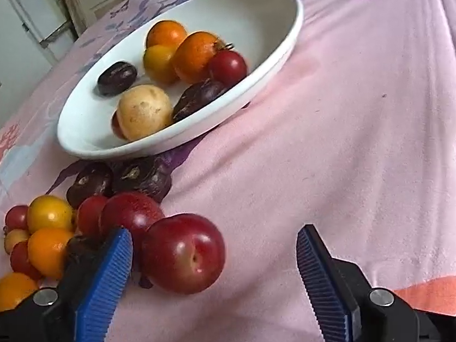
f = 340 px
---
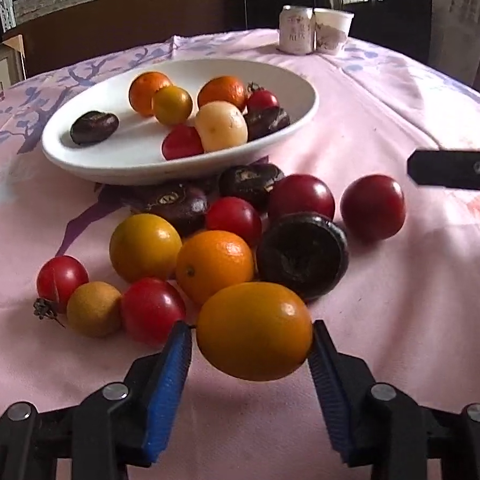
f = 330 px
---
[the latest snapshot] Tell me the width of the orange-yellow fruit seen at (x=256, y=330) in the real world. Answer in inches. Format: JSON {"value_in": 1.5}
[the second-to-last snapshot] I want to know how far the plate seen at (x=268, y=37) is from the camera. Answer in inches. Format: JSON {"value_in": 11.5}
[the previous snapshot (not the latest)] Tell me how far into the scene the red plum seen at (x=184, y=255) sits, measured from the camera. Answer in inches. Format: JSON {"value_in": 5.6}
